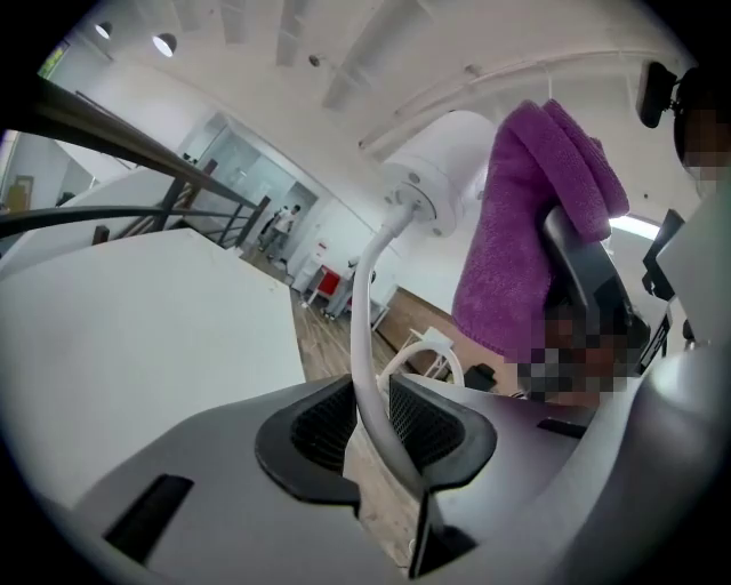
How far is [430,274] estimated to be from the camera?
4.311 meters

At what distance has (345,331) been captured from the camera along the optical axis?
3.357m

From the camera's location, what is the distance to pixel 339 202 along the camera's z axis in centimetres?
387.8

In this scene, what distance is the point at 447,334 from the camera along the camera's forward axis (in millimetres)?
3328

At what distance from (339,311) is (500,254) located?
3.533m

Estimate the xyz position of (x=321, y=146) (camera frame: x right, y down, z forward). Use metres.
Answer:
(-1.147, -3.334, 3.237)

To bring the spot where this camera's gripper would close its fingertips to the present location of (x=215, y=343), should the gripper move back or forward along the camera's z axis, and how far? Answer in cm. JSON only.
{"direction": "forward", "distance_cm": 17.3}

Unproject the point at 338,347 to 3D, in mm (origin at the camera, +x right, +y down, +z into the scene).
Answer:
(-510, 904, 2616)

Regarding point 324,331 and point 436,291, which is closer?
point 324,331

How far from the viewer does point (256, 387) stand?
0.883 ft

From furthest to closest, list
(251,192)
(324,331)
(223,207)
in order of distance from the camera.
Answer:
(251,192) → (223,207) → (324,331)

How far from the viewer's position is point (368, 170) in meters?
3.840

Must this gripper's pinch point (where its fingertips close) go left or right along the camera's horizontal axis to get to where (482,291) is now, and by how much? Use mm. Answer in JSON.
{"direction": "right", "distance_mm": 64}

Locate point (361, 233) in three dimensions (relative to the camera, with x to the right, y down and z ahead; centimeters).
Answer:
(-24.7, -147.4, 433.0)

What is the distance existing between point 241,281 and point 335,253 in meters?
3.730

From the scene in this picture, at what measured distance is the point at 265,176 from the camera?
433.7cm

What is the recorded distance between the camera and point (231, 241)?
9.019 feet

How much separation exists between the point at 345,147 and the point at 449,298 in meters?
4.303

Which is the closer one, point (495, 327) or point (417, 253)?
point (495, 327)

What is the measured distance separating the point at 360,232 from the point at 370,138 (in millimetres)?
2211

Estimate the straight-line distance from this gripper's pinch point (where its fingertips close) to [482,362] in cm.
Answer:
335.1

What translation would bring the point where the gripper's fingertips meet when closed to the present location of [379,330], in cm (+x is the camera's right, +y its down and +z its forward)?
(23.5, 107.2, 463.6)

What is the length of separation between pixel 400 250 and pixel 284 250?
3.599 meters

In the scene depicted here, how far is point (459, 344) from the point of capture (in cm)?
304.1

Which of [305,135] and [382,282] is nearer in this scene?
[305,135]

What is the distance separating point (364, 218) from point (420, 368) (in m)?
3.774

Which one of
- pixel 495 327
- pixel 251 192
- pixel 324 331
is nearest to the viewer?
pixel 495 327
